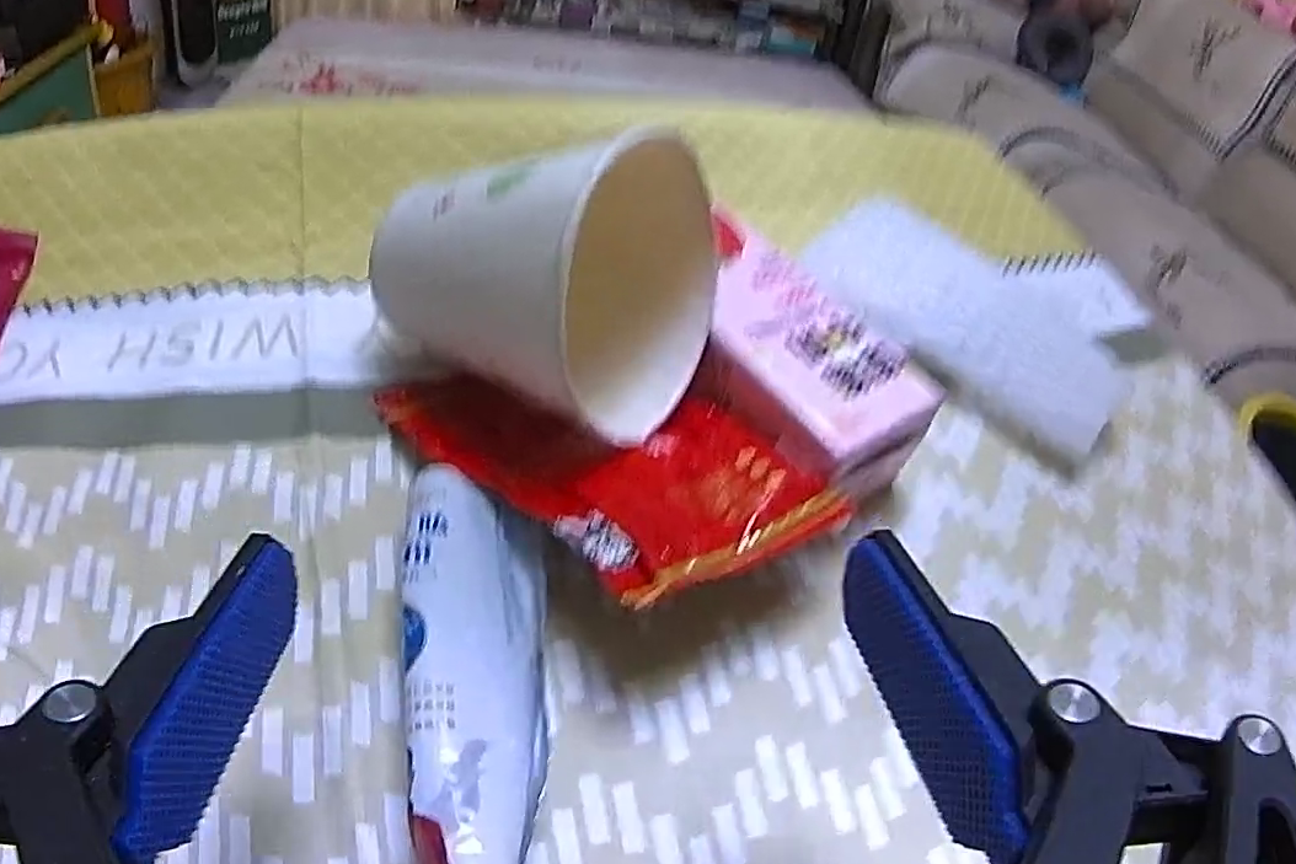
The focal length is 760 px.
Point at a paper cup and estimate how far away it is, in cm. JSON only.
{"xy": [563, 278], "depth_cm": 15.7}
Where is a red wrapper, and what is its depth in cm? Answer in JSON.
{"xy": [692, 505], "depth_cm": 16.4}
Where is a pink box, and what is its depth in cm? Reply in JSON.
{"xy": [796, 361], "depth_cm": 19.2}
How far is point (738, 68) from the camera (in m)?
2.108
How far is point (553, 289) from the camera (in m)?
0.159
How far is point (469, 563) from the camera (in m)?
0.159
